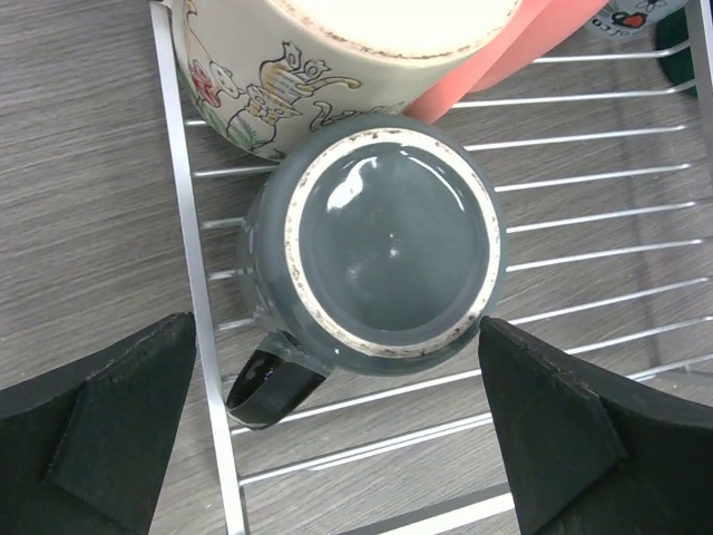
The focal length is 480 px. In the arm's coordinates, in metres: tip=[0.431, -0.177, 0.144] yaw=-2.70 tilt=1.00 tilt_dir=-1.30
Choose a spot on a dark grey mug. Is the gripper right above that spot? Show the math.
Dark grey mug: at (372, 250)
Where the gripper would land: (336, 328)
Gap right in the image ≈ 0.010 m
Gap up in the image ≈ 0.023 m
Image right, in the arm's axes = (cos(yaw), sin(yaw)) = (cos(-2.70), sin(-2.70)) = (-0.904, -0.427)
Image up, in the arm's axes = (-sin(yaw), cos(yaw)) = (0.427, -0.904)
Move = gap right × image right + gap up × image up = 0.010 × (-0.904, -0.427) + 0.023 × (0.427, -0.904) = (0.001, -0.025) m
Target = tip + move = (0.431, -0.177) + (0.001, -0.025) = (0.432, -0.202) m
Length of the move = √(0.001² + (-0.025)²) = 0.025 m
Lined up (within 0.02 m)? 0.025 ≥ 0.02, so no
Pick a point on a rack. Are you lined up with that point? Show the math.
Rack: at (470, 507)
Where the gripper would land: (336, 328)
Gap right in the image ≈ 0.064 m
Gap up in the image ≈ -0.071 m
Image right, in the arm's axes = (cos(yaw), sin(yaw)) = (cos(-2.70), sin(-2.70)) = (-0.904, -0.427)
Image up, in the arm's axes = (-sin(yaw), cos(yaw)) = (0.427, -0.904)
Move = gap right × image right + gap up × image up = 0.064 × (-0.904, -0.427) + (-0.071) × (0.427, -0.904) = (-0.088, 0.037) m
Target = tip + move = (0.431, -0.177) + (-0.088, 0.037) = (0.343, -0.140) m
Length of the move = √((-0.088)² + 0.037²) = 0.095 m
Lined up (within 0.02 m)? 0.095 ≥ 0.02, so no
